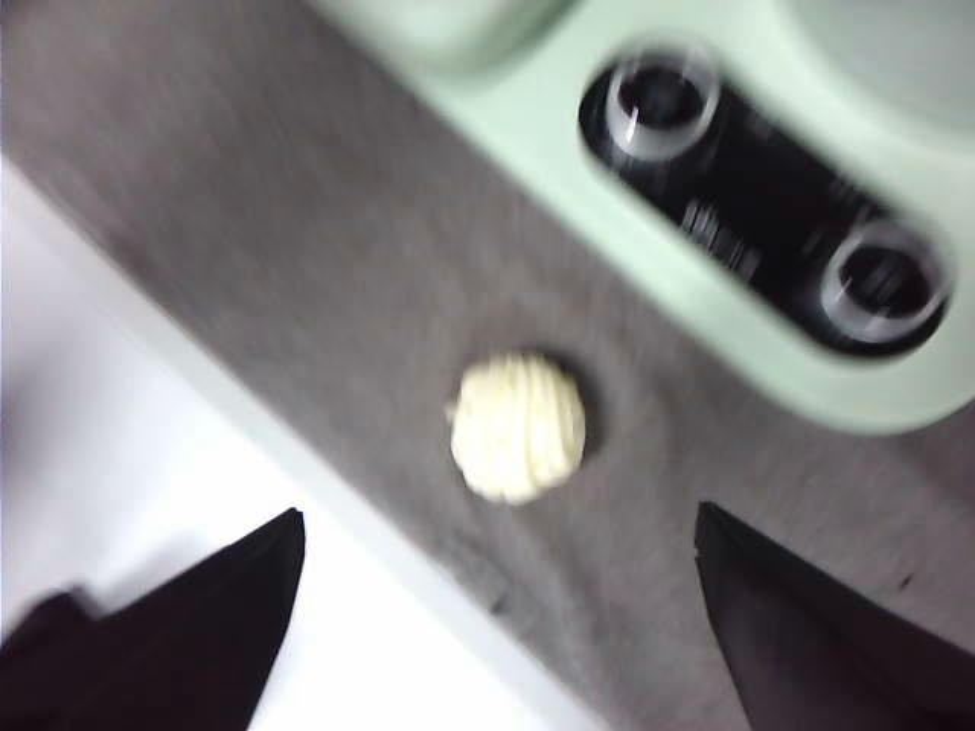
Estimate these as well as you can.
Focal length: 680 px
[request] From the fingertips, how far forward (along the gripper axis) is the smooth cream-white bun at (520,418)?
[reply] 12.7 centimeters
[request] Find the left/right offset of the smooth cream-white bun at (520,418) relative to the tips of the gripper.
[reply] right 0.7 centimeters
